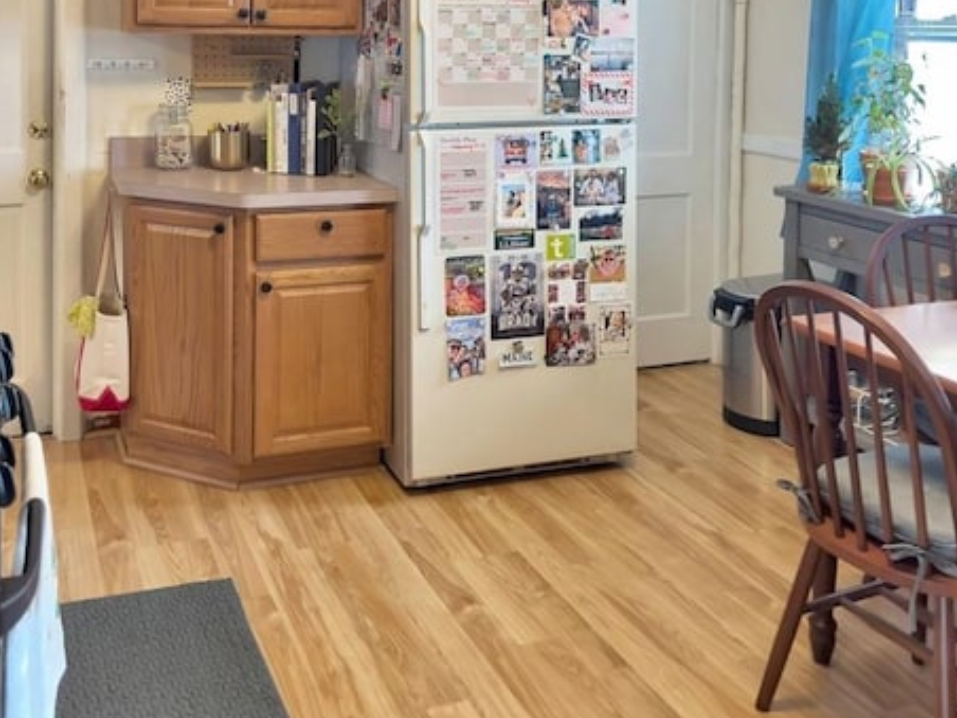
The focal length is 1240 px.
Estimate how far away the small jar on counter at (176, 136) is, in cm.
399.8
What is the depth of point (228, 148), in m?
4.035
